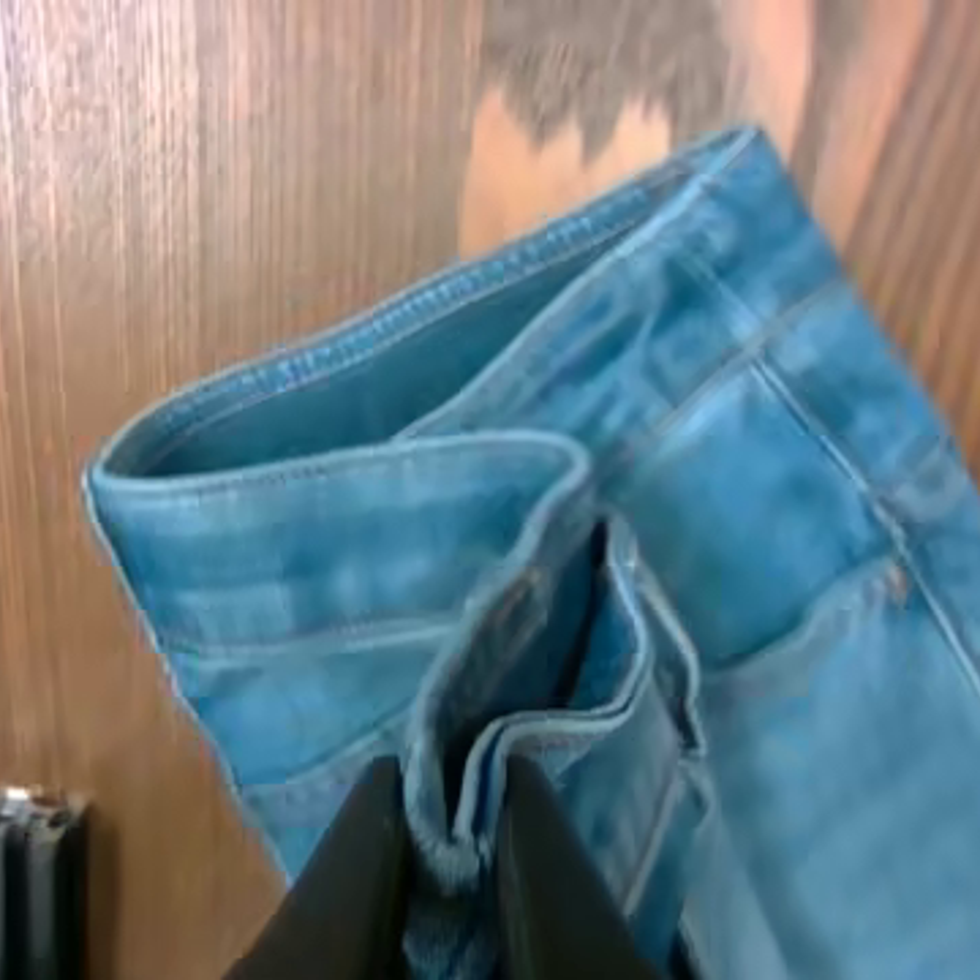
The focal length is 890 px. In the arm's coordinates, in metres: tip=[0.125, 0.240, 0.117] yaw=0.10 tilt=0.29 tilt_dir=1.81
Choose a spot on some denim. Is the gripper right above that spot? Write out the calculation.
Denim: at (518, 461)
Spot straight below the gripper: (481, 542)
Error right in the picture ≈ 0.009 m
Error up in the picture ≈ 0.025 m
Picture right, in the arm's axes = (cos(yaw), sin(yaw)) = (cos(0.10), sin(0.10)) = (0.995, 0.100)
Picture up, in the arm's axes = (-sin(yaw), cos(yaw)) = (-0.100, 0.995)
Move = error right × picture right + error up × picture up = 0.009 × (0.995, 0.100) + 0.025 × (-0.100, 0.995) = (0.006, 0.026) m
New position = tip + move = (0.125, 0.240) + (0.006, 0.026) = (0.131, 0.266) m
Distance to move = √(0.006² + 0.026²) = 0.027 m
Lined up (within 0.02 m)? 0.027 ≥ 0.02, so no
